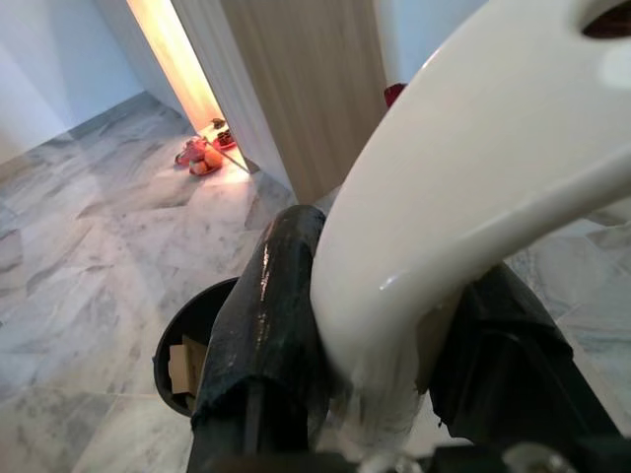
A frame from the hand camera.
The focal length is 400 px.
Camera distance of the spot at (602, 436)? around 67mm
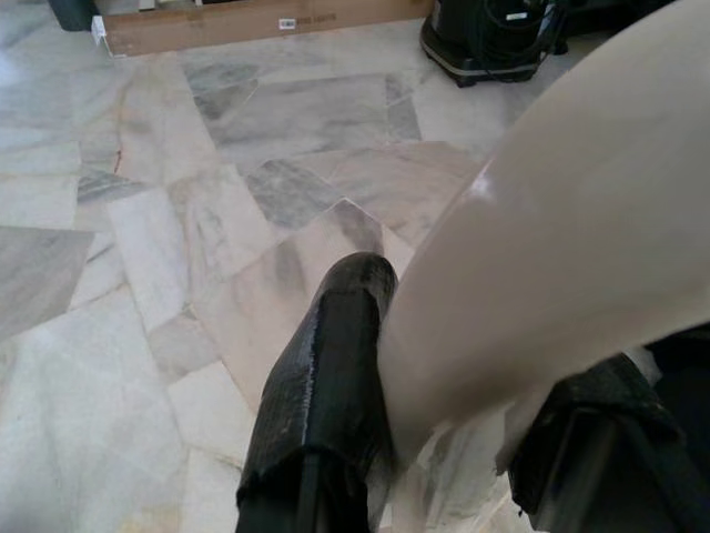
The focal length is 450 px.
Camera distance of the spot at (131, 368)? around 797mm
